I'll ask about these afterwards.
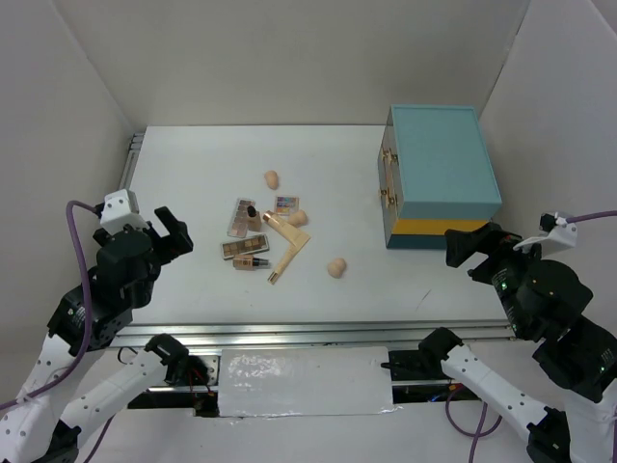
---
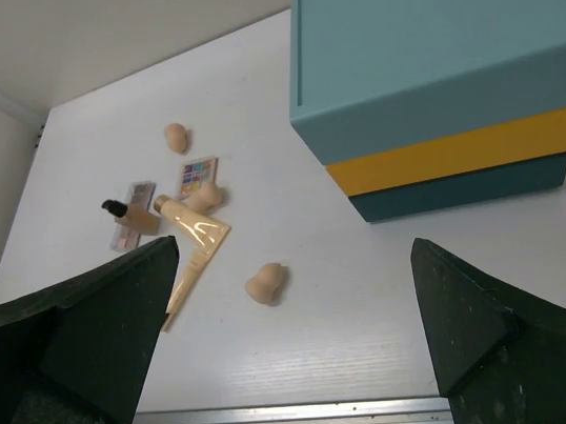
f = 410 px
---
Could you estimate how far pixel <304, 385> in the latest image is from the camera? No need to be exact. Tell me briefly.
Depth: 20 in.

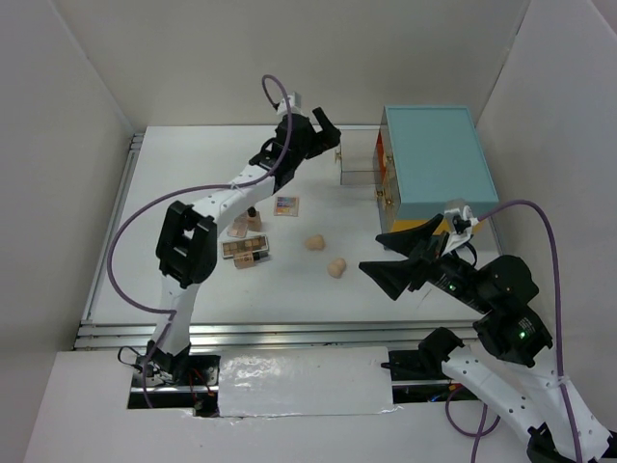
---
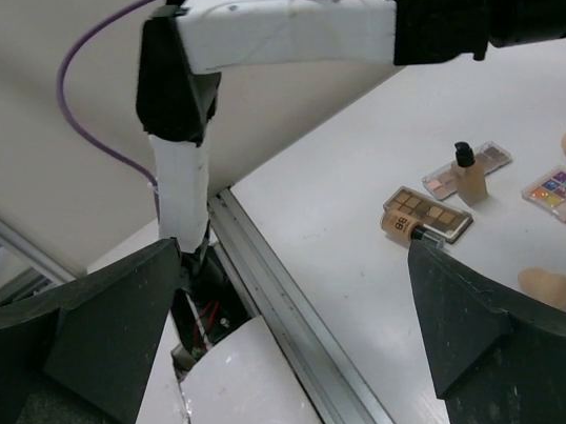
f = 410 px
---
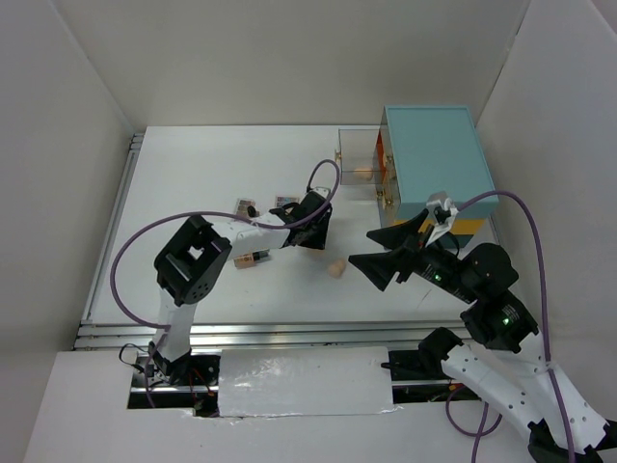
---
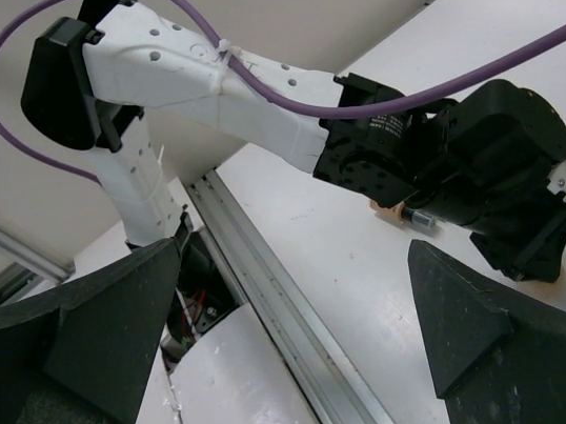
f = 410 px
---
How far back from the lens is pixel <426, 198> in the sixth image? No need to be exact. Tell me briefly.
12 in, roughly.

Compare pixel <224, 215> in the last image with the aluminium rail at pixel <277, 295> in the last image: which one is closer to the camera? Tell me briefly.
It's the aluminium rail at pixel <277, 295> in the last image.

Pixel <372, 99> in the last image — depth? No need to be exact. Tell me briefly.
12 in, roughly.

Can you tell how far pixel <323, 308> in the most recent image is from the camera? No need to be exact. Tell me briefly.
Its depth is about 21 in.

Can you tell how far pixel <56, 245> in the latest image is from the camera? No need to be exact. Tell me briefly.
Estimated at 33 in.

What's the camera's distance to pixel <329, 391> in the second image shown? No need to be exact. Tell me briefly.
I'd estimate 19 in.

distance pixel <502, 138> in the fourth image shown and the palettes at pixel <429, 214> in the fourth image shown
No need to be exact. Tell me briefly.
It's about 7 in.

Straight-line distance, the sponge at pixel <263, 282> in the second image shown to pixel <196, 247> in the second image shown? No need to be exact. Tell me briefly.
It's about 6 in.

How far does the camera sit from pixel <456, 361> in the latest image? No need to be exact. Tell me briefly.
It's 4 in away.

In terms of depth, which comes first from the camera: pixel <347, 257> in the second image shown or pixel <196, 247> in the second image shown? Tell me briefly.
Pretty sure it's pixel <347, 257> in the second image shown.

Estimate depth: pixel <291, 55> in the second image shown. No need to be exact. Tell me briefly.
Approximately 15 in.

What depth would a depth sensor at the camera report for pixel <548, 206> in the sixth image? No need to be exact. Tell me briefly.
Roughly 12 in from the viewpoint.

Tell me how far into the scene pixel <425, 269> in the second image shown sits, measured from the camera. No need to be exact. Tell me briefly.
Looks like 5 in.

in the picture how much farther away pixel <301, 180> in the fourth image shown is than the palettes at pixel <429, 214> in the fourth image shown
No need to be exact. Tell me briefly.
Around 8 in, I think.

